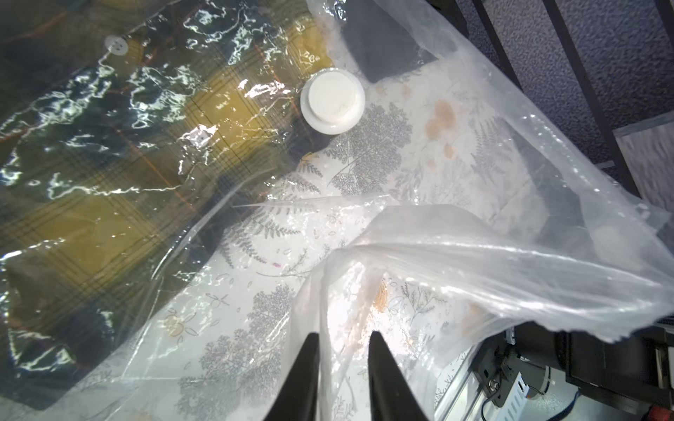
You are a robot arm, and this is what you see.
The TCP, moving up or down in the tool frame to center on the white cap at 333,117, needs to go 62 mm up.
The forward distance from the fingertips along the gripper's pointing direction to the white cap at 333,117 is 151 mm.
